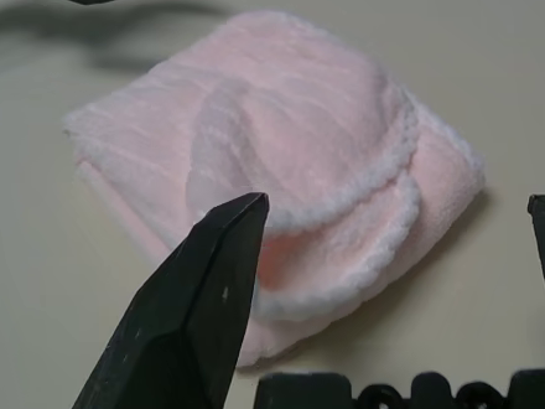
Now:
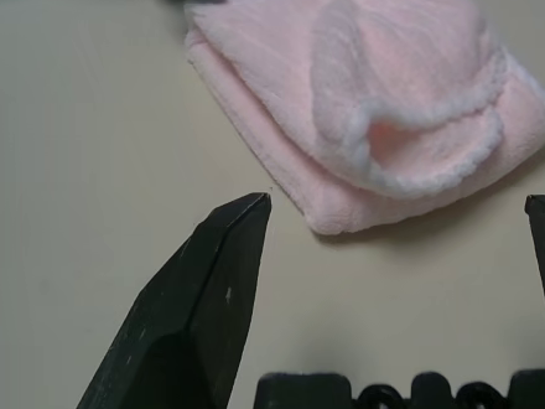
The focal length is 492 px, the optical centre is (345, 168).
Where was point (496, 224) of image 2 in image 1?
[436, 306]
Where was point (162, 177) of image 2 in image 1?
[45, 340]
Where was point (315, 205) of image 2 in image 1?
hidden
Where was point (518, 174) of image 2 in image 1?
[455, 235]
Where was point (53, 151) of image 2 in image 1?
out of view
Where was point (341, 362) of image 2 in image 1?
out of view
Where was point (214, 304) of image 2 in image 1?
on the gripper
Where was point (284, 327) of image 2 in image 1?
out of view
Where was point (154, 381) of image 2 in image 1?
on the gripper
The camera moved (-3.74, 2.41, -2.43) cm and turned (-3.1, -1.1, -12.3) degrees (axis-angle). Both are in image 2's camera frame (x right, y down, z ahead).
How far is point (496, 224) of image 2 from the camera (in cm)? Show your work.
Match in image 1: (436, 306)
Lens distortion: small
Without the rotation = (436, 306) rotated by (3.1, 1.1, 12.3) degrees = (416, 295)
Parallax in x = 416 - 496 = -80 px
Pixels from centre = 416 - 345 = 71 px
Depth = (focal length · move right - pixels from centre · move ahead) / parallax = (492 · (-3.74) - 71 · (-2.43)) / (-80) = (-1840.08 - (-172.53)) / (-80) = -1667.55 / (-80) = 20.8 cm
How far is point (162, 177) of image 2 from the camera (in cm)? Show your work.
Match in image 1: (45, 340)
Lens distortion: small
Without the rotation = (45, 340) rotated by (3.1, 1.1, 12.3) degrees = (36, 244)
Parallax in x = 36 - 162 = -126 px
Pixels from centre = 36 - 345 = -309 px
Depth = (focal length · move right - pixels from centre · move ahead) / parallax = (492 · (-3.74) - (-309) · (-2.43)) / (-126) = (-1840.08 - 750.87) / (-126) = -2590.95 / (-126) = 20.6 cm
